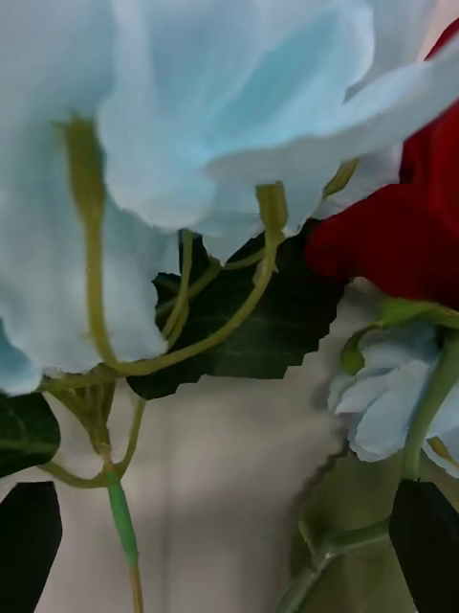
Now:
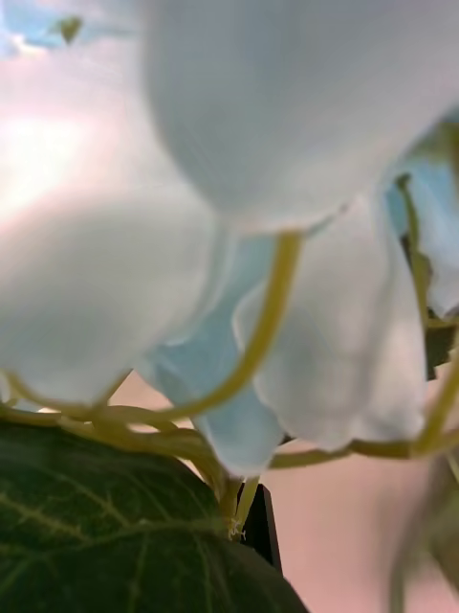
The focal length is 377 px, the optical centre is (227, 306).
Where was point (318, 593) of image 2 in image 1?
out of view
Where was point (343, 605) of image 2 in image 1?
out of view
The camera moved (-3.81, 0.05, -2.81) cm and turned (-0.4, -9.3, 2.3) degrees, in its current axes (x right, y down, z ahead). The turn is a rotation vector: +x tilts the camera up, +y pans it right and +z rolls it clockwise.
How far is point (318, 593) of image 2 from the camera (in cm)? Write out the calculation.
In image 1: out of view, so can't triangulate
Estimated depth: about 17.0 cm
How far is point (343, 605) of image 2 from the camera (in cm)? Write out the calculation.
In image 1: out of view, so can't triangulate
Estimated depth: about 17.1 cm
